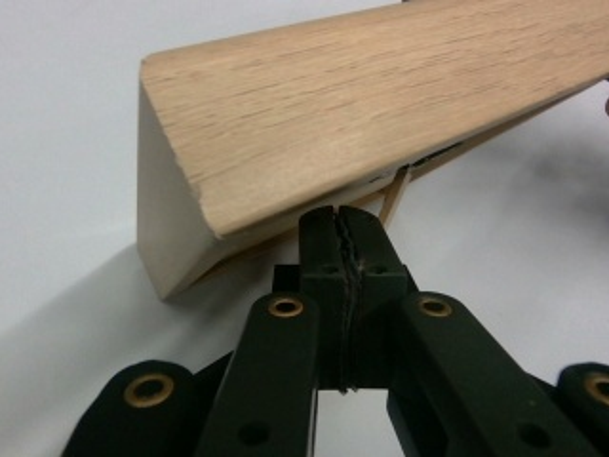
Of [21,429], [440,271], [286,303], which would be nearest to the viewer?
[286,303]

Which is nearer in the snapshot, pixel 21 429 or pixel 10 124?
pixel 21 429

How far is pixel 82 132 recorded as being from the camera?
0.667 ft

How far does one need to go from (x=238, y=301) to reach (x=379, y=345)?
0.335 ft

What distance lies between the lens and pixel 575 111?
286 mm

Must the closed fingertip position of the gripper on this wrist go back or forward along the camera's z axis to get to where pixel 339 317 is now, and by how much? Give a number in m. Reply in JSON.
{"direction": "back", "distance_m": 0.040}

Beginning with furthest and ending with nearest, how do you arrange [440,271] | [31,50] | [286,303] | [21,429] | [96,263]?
[31,50] → [440,271] → [96,263] → [21,429] → [286,303]

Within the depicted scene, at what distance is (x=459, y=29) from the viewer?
0.08 m

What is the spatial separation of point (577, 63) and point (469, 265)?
11.7cm

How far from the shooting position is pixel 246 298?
0.551 feet

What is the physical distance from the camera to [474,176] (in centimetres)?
23.2

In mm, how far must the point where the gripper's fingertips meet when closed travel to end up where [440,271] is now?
98

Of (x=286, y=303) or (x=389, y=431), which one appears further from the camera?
(x=389, y=431)

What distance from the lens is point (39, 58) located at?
22.9cm

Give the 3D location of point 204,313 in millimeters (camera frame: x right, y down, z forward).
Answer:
(-39, 33, 161)

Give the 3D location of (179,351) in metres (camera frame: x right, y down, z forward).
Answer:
(-0.046, 0.045, 0.151)

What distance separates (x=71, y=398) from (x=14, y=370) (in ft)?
0.07

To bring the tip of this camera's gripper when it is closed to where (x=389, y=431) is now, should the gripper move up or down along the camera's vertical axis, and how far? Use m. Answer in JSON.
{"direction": "down", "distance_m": 0.070}

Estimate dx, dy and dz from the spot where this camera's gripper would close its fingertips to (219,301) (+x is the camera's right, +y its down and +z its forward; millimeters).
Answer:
(-42, 27, 53)

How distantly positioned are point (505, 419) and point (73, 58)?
27.0 cm

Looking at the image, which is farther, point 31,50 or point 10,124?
point 31,50

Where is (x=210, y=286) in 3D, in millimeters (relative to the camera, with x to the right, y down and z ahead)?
(-39, 24, 168)

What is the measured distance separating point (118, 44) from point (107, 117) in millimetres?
65

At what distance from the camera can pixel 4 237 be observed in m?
0.17

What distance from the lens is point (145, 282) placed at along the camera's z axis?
0.538ft

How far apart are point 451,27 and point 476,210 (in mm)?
156

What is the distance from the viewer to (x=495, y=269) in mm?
197
